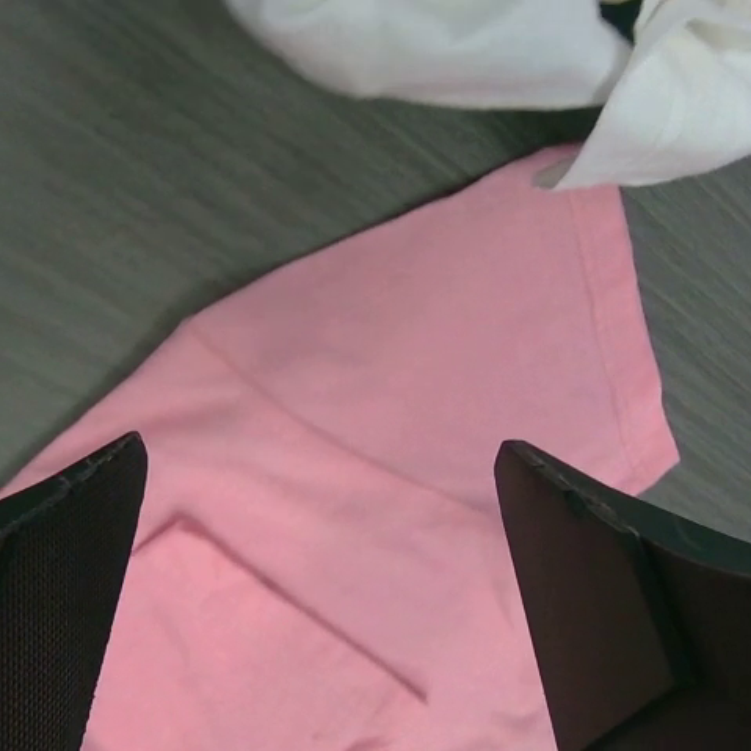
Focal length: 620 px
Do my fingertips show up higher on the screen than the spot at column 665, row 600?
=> Yes.
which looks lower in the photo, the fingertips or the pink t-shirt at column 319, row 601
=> The pink t-shirt at column 319, row 601.
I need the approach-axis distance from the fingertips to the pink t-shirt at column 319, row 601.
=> 0.7 inches.
